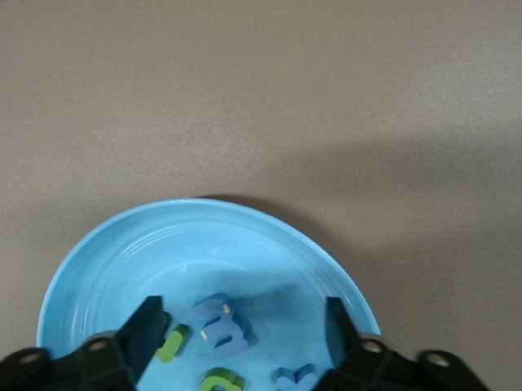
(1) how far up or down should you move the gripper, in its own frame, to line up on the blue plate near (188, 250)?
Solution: The gripper should go 0.030 m up.
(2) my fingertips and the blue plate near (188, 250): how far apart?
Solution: Around 0.052 m, I'd say.
